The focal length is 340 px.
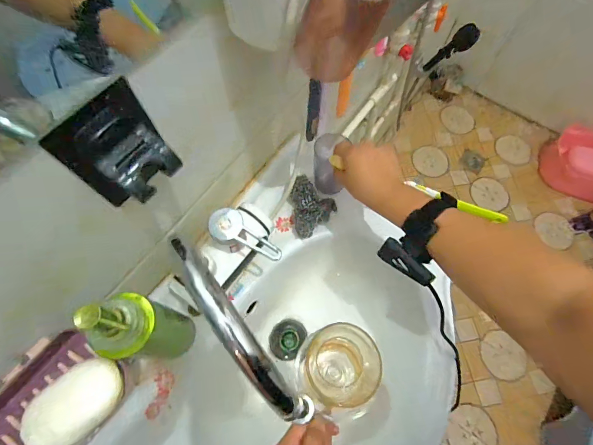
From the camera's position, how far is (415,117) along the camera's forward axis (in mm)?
1634

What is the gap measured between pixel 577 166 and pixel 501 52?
59.1 centimetres

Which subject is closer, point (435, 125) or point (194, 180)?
point (194, 180)

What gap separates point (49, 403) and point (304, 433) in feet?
0.85

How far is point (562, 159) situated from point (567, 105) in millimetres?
227

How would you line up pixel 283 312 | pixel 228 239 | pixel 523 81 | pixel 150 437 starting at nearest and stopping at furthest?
1. pixel 228 239
2. pixel 150 437
3. pixel 283 312
4. pixel 523 81

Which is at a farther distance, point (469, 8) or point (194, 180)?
point (469, 8)

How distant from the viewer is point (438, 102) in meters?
1.65

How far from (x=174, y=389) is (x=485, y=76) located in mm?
1775

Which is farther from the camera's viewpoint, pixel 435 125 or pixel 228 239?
pixel 435 125

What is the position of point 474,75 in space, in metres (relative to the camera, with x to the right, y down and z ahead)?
(0.879, -0.727, 1.603)

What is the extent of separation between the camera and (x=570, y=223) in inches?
54.84

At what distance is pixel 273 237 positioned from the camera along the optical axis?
574 millimetres

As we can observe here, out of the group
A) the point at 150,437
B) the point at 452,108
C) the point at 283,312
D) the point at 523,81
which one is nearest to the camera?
the point at 150,437

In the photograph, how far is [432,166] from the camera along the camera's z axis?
59.60 inches

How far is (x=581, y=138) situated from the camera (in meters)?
1.32

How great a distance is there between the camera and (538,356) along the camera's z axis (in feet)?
0.94

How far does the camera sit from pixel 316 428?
39.1 centimetres

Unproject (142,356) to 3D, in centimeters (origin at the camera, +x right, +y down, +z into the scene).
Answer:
(-21.6, 18.6, 49.9)

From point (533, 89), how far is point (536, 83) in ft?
0.15

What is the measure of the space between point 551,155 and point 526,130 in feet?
0.55

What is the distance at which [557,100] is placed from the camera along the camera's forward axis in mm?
1312

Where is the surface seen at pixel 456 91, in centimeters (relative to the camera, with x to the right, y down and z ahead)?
(78.4, -64.3, 159.3)
